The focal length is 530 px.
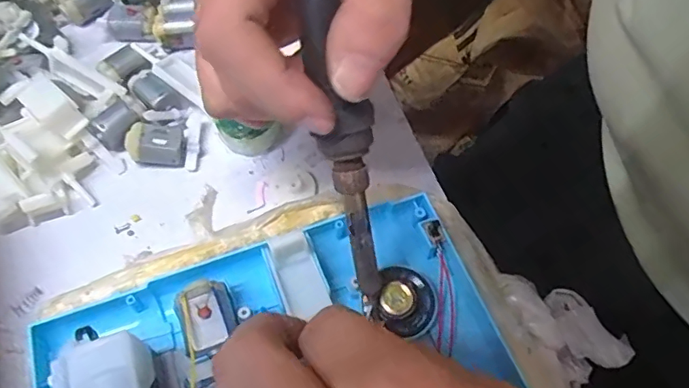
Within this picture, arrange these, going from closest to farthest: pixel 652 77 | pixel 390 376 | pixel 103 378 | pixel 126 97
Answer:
pixel 390 376 → pixel 103 378 → pixel 652 77 → pixel 126 97

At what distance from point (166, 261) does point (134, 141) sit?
82 millimetres

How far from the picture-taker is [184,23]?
30.3 cm

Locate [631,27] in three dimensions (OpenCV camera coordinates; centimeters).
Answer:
(11.5, -6.7, 21.1)

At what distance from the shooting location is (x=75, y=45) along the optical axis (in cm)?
31.5

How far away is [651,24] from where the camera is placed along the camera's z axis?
0.199 meters

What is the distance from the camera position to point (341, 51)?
0.158 m

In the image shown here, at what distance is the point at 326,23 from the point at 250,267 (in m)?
0.104

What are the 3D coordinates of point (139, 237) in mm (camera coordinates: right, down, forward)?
(-100, 21, 258)

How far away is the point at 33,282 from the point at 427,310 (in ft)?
0.589

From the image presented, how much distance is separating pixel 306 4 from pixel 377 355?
0.106 meters

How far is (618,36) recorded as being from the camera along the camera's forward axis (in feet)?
0.744

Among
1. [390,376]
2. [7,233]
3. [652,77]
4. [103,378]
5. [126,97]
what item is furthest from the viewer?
[126,97]

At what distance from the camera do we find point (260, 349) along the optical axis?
14.8cm

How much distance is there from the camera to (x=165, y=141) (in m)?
0.266

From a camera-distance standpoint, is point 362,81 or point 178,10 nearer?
point 362,81

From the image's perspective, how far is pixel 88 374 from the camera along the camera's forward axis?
160 millimetres

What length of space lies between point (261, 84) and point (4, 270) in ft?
0.574

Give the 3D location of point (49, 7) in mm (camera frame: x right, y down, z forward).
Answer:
(-177, -112, 318)

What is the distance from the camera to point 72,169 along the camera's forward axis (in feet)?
0.863

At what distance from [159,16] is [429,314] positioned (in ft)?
0.746

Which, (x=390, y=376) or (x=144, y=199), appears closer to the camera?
(x=390, y=376)
